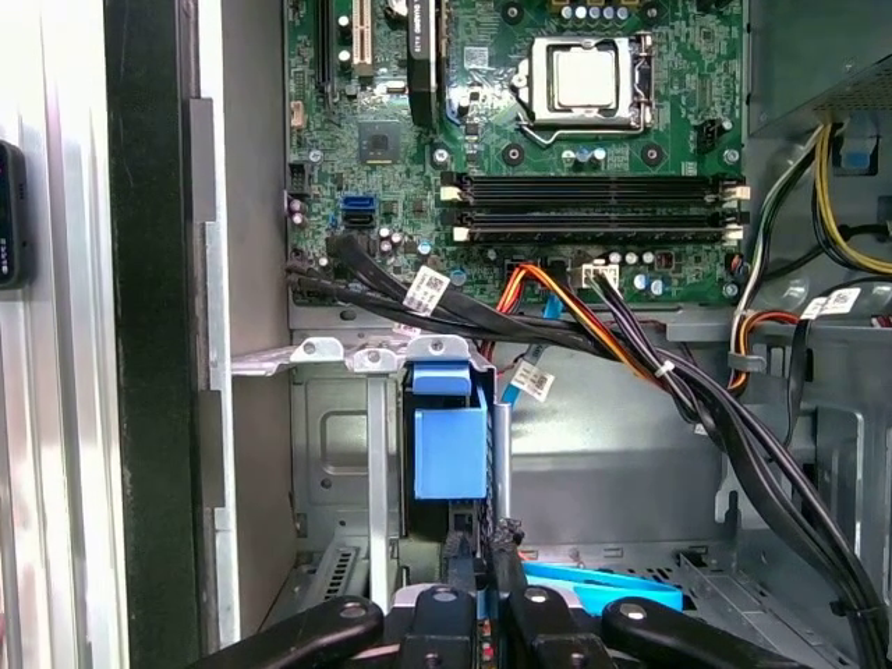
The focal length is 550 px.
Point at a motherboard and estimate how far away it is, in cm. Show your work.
Pixel: (481, 138)
Endpoints: (289, 152), (740, 152)
Apparent span = 740 − 289 = 451 px
True span ≈ 24.2 cm
Distance from the camera = focal length × true span ÷ apparent span = 550 × 24.2 ÷ 451 = 29.5 cm
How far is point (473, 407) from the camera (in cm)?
16.7
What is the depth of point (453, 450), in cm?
15.8
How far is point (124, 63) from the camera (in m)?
0.134
